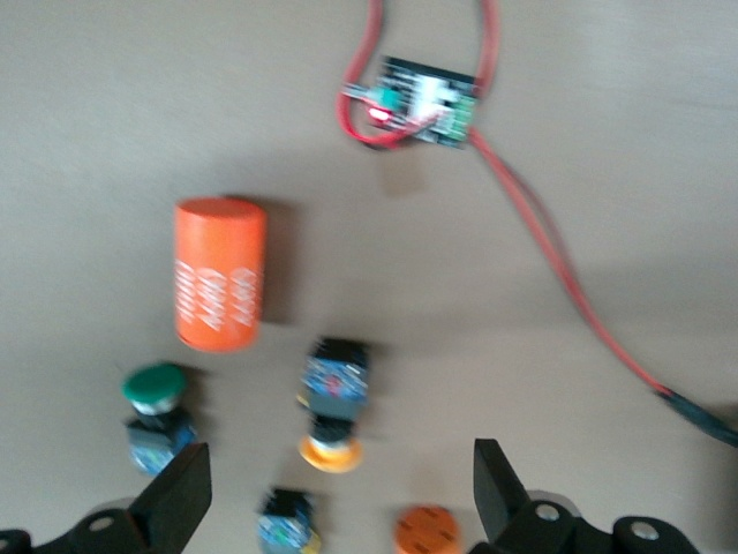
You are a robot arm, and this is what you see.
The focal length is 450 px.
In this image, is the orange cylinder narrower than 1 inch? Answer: no
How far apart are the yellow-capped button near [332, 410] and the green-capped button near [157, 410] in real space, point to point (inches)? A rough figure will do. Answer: About 5 inches apart.
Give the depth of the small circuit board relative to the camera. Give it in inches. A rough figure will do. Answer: Around 9 inches.
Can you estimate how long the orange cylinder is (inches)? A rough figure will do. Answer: Roughly 3 inches at its longest.
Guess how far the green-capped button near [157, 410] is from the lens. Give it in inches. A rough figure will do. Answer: Close to 12 inches.
